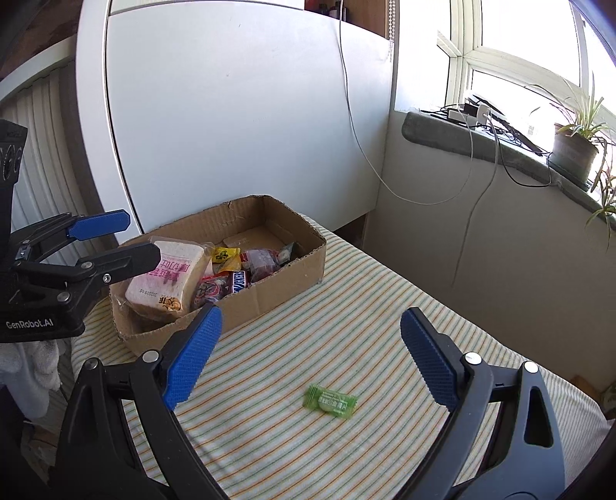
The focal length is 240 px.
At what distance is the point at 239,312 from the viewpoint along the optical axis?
229mm

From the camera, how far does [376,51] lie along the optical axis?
0.40 m

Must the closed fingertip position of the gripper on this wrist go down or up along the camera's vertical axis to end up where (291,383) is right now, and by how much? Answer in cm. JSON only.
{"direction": "down", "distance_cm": 9.8}

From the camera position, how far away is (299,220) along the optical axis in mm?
314

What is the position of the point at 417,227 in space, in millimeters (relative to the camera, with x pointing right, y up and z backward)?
(302, 42, -612)

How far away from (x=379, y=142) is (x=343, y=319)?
49.6 cm

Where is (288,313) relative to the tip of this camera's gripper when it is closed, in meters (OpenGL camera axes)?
(-0.026, -0.045, -0.135)

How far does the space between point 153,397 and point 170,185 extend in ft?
1.00

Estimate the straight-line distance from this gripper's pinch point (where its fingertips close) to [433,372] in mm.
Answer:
75

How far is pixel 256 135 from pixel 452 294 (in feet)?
2.08

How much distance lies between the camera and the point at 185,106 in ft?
0.79

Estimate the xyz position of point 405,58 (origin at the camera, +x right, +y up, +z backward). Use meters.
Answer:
(0.258, 0.499, -0.455)

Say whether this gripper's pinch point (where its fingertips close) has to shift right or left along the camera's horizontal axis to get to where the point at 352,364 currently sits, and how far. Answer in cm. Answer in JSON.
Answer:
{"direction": "right", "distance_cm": 4.2}

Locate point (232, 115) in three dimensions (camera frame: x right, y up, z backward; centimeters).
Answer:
(-11.1, 18.5, -29.5)

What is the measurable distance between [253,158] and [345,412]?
36.6 centimetres

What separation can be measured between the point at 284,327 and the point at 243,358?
5.9 cm

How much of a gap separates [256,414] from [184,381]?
145 millimetres

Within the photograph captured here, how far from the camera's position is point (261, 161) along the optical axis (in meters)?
0.37

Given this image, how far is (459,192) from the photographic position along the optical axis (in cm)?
48.0

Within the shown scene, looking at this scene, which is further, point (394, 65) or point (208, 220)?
point (394, 65)

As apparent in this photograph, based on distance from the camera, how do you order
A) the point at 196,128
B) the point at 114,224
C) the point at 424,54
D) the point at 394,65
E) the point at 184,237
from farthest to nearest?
the point at 424,54, the point at 394,65, the point at 184,237, the point at 196,128, the point at 114,224

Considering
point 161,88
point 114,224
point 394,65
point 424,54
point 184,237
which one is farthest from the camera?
point 424,54

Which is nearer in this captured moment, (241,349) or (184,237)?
(241,349)

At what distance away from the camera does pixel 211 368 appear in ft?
0.66

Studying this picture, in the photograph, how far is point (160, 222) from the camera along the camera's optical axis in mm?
295

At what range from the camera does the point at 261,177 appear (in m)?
0.39

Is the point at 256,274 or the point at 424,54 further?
the point at 424,54
